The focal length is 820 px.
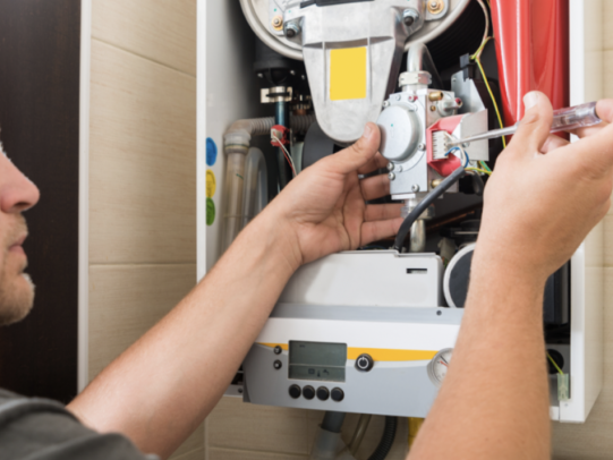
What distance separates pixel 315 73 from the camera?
1351mm

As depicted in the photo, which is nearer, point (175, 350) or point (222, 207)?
point (175, 350)

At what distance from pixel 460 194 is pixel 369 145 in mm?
196

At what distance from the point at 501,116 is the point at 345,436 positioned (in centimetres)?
74

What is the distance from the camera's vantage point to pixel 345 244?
4.43 feet

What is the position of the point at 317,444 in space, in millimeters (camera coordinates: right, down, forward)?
(20, 416, 1602)

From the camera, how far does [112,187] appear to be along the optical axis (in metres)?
1.51

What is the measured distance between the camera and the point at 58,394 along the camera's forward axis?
137 cm

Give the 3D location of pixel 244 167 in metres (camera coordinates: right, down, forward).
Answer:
(-0.11, -0.11, 1.44)

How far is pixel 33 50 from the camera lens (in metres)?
1.30

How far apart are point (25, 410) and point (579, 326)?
858 millimetres

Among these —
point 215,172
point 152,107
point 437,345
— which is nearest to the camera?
point 437,345

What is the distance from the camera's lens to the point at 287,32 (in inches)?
55.9

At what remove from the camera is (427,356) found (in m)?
1.20

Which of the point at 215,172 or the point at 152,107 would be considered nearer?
the point at 215,172

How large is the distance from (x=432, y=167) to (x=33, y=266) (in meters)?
0.65

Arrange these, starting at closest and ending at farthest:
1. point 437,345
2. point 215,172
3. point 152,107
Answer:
point 437,345, point 215,172, point 152,107

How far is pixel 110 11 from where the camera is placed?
152 cm

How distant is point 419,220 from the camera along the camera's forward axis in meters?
1.28

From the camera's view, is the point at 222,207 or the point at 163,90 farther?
the point at 163,90

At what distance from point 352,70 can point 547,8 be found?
30 cm

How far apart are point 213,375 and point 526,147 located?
1.83 feet

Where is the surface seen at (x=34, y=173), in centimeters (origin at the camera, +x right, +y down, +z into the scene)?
(-44, -9, 130)
